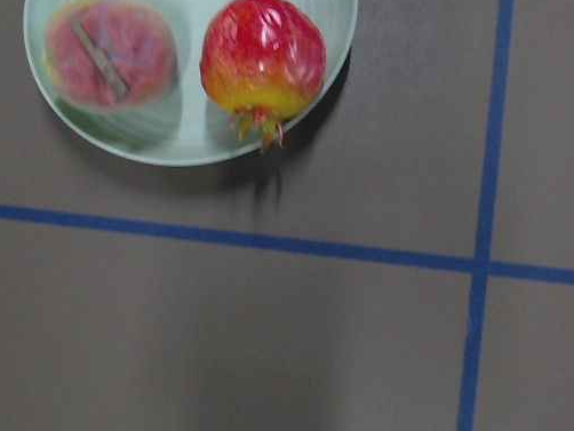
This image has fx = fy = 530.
Question: Could you estimate how far the point at 428,69 is from the camera? No need to be exact. Write numbers in words.
Answer: thirty-eight centimetres

Question: What's the depth to the point at 571,141? No need to be exact. Write numbers in words.
Answer: thirty-seven centimetres

Question: From the camera, how far is the point at 247,49? No need to be exact. Write numbers in words.
Answer: thirty-one centimetres

Question: the depth at the point at 232,164? No need to be exact. Write numbers in words.
Answer: thirty-eight centimetres

Question: I need to know: is the point at 360,417 over 20 centimetres from the camera?
Answer: yes

Question: What's the range from the camera to the point at 24,61? No need to be exact. Write numbers in words.
Answer: thirty-nine centimetres

Question: Estimate how far from the lens the point at 356,361 is. No need to be exact. Write numbers in words.
Answer: thirty-seven centimetres

